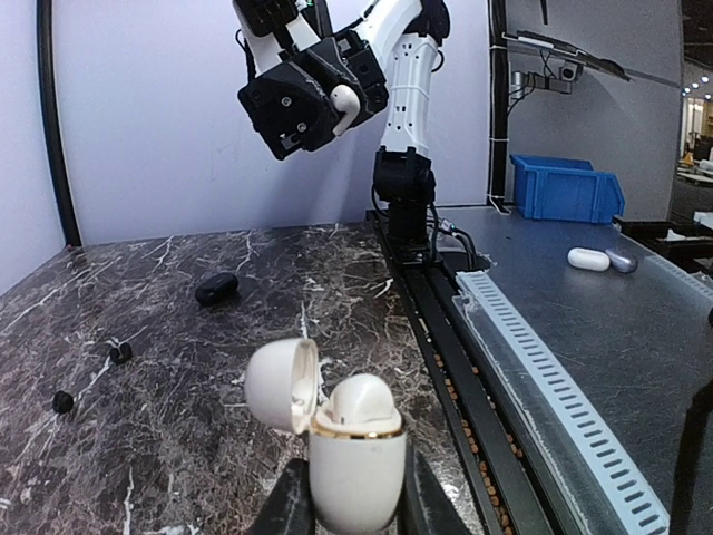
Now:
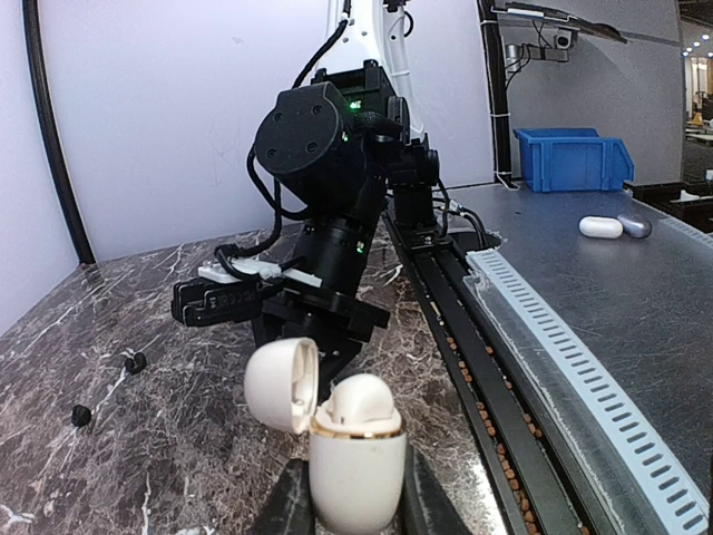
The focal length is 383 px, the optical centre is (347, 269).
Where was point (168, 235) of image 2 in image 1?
[158, 226]
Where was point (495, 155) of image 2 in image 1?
[489, 178]
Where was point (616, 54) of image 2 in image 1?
[618, 90]
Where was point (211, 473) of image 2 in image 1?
[196, 471]
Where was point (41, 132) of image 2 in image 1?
[41, 107]
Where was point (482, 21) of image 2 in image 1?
[492, 46]
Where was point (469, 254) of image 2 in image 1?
[459, 274]
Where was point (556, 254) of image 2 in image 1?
[543, 282]
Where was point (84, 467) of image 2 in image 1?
[64, 456]
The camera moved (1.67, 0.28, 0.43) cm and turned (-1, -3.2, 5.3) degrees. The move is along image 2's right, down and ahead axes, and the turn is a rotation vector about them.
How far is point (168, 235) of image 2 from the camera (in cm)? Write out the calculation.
Same point in image 1: (158, 226)
Lens distortion: too large to triangulate
Estimated depth ≈ 82.2 cm
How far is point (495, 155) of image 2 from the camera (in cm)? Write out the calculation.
Same point in image 1: (489, 178)
Lens distortion: too large to triangulate
Estimated depth ≈ 77.4 cm
